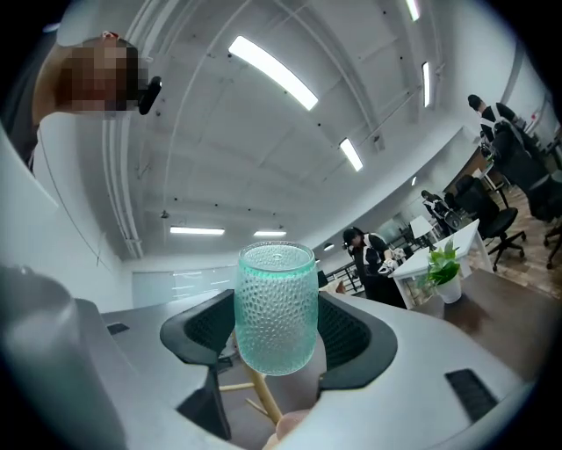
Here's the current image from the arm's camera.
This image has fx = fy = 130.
Which is the more faraway one, pixel [276, 207] or pixel [182, 203]? -> Pixel [276, 207]
Which is the more faraway one, pixel [180, 204] or pixel [262, 124]? -> Pixel [180, 204]
Which is the more faraway one, pixel [354, 156] or pixel [272, 177]? -> Pixel [272, 177]
is pixel [258, 132] closer than 400 centimetres to the camera -> Yes
